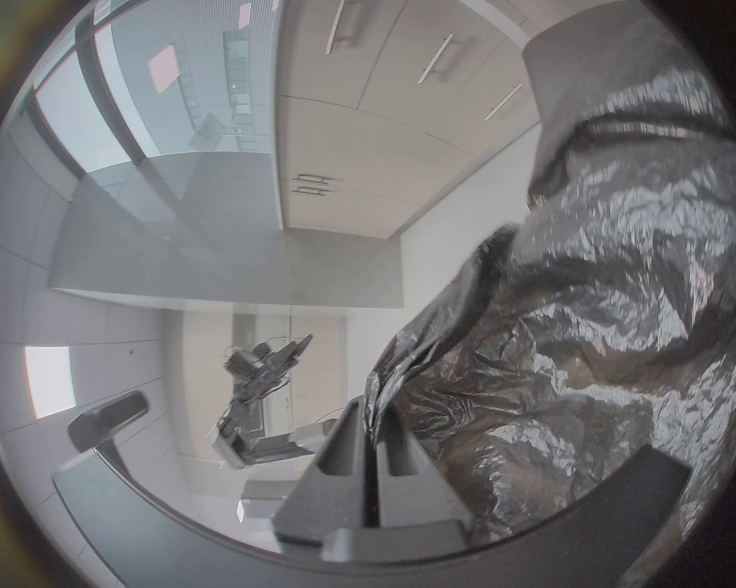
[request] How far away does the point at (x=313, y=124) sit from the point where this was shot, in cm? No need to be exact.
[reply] 47 centimeters
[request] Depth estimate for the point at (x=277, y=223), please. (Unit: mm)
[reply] 1066 millimeters
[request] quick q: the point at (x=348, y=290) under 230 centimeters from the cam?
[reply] yes
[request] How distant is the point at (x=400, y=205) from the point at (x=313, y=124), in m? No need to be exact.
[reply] 0.56 meters
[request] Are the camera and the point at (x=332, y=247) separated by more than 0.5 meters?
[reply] yes
